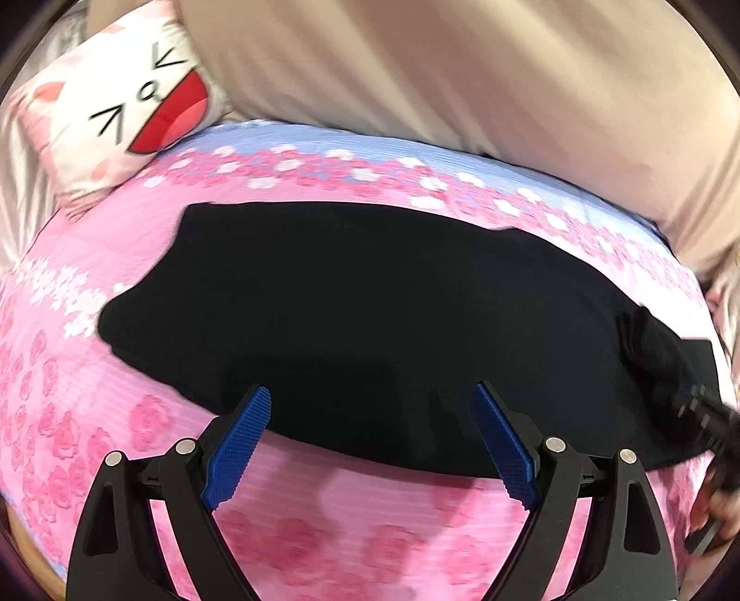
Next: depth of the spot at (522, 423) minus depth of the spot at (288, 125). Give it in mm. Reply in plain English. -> Close to -344 mm.
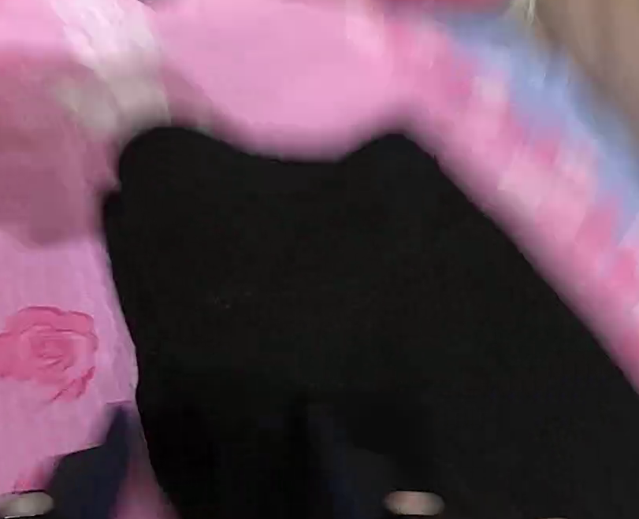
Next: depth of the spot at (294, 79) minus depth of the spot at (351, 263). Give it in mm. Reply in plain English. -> Close to 129 mm.
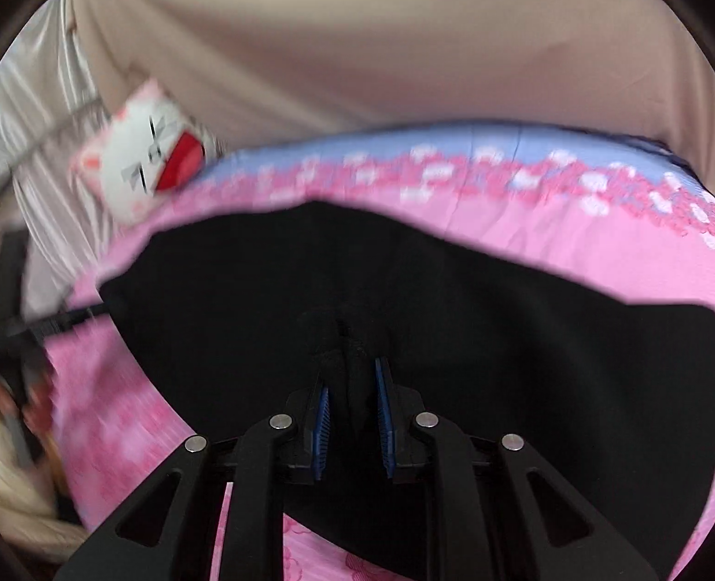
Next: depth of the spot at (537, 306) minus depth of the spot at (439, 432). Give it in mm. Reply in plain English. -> Close to 67 mm.
